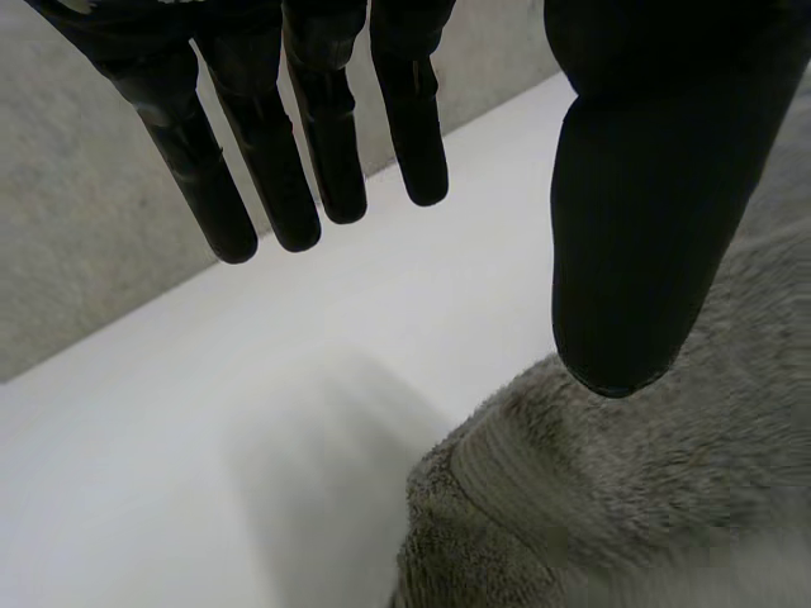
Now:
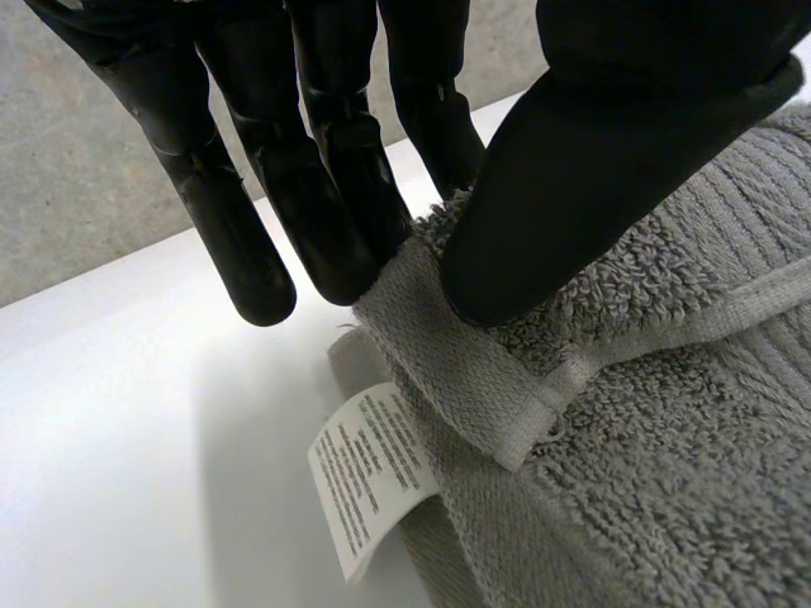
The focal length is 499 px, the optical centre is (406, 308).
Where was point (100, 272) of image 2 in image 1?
[74, 352]
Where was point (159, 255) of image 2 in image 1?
[122, 332]
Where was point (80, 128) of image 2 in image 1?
[43, 237]
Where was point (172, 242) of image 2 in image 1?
[132, 318]
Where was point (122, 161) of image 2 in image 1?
[81, 258]
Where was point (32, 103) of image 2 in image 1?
[1, 223]
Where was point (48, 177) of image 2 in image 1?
[20, 280]
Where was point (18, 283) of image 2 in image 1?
[2, 369]
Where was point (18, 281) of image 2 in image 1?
[2, 368]
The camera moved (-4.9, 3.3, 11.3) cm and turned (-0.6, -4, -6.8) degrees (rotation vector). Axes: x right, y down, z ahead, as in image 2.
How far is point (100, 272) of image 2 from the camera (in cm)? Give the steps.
In image 1: (74, 352)
Lens distortion: small
Without the rotation = (74, 352) rotated by (0.6, 4, 6.8) degrees = (120, 309)
Disparity in y = 309 - 272 = 37 px
Pixels from centre = 309 - 308 = 1 px
Depth = (focal length * move down - pixels from centre * move ahead) / disparity = (499 * 3.3 - 1 * 11.3) / 37 = (1646.7 - 11.3) / 37 = 1635.4 / 37 = 44.2 cm
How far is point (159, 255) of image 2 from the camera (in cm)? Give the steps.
In image 1: (122, 332)
Lens distortion: small
Without the rotation = (122, 332) rotated by (0.6, 4, 6.8) degrees = (166, 295)
Disparity in y = 295 - 255 = 40 px
Pixels from centre = 295 - 308 = -13 px
Depth = (focal length * move down - pixels from centre * move ahead) / disparity = (499 * 3.3 - (-13) * 11.3) / 40 = (1646.7 - (-146.9)) / 40 = 1793.6 / 40 = 44.8 cm
